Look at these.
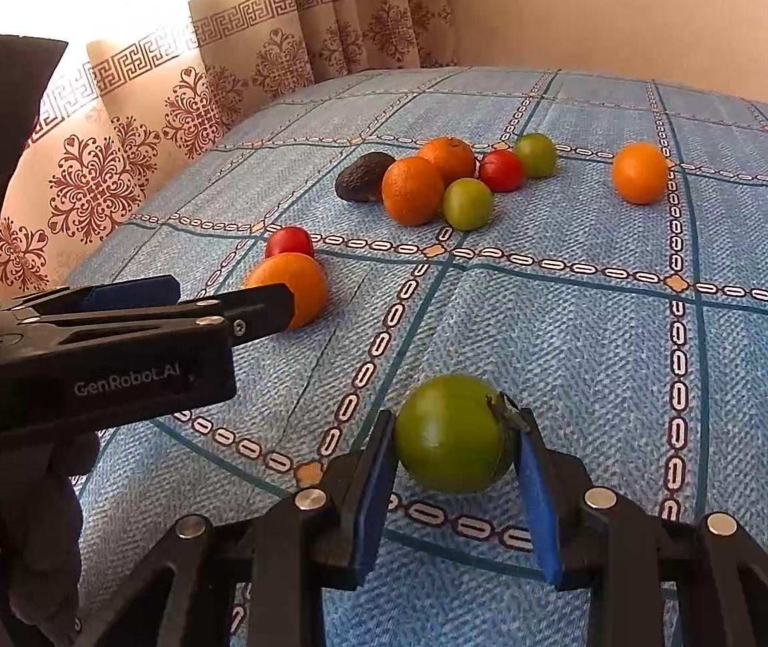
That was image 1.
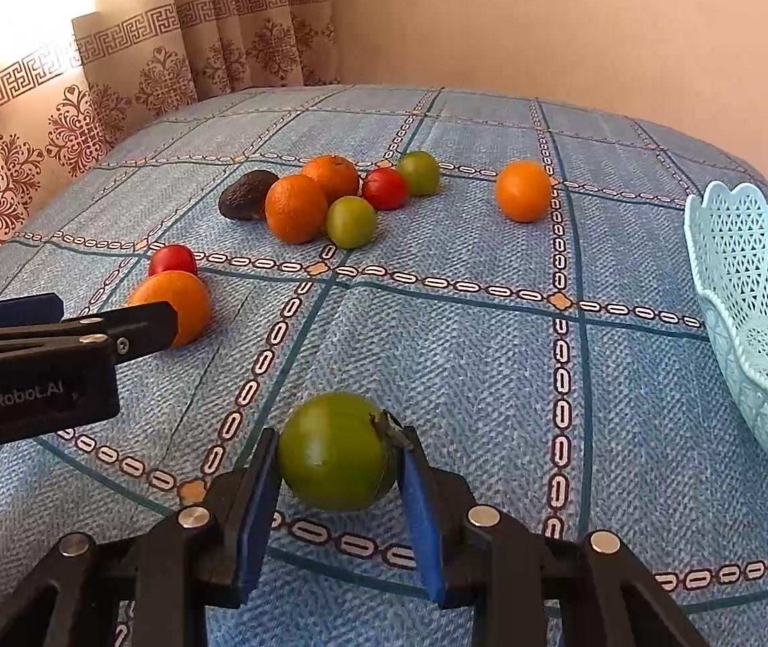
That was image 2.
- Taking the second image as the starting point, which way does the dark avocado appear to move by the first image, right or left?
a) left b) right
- b
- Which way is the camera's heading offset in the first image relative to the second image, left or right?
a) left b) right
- a
